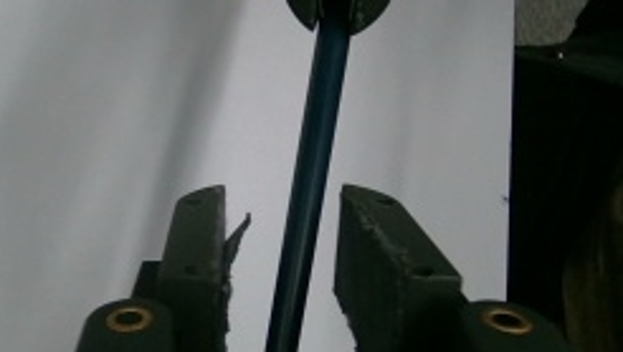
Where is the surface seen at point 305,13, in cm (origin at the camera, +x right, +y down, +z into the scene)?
(-0.2, -3.6, 12.5)

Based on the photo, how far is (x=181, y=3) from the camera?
0.245m

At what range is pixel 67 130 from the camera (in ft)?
0.709

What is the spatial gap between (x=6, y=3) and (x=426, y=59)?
189 millimetres

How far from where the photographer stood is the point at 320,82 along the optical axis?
0.123 metres

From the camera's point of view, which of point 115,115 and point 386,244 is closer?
point 386,244

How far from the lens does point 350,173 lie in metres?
0.234

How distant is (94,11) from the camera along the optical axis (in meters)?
0.236

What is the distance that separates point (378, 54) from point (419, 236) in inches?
7.07

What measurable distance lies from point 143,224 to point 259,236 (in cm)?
4.6

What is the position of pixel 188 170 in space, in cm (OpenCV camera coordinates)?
(-5.1, -0.2, 22.1)

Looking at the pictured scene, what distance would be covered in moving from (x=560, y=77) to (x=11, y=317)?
0.376 metres

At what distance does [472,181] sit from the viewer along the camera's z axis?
24.3cm

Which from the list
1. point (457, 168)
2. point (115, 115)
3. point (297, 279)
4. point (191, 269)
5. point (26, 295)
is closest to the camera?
point (191, 269)

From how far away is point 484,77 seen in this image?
26.1 centimetres

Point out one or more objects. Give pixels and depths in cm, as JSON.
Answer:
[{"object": "thin dark-handled brush", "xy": [310, 198], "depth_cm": 10.2}]

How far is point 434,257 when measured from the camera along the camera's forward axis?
0.270 feet

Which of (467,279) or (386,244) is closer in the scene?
(386,244)
